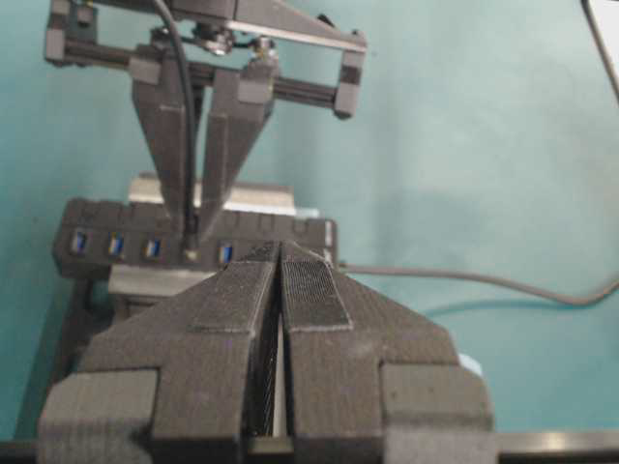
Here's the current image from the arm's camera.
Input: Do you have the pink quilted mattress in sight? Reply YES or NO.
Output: NO.
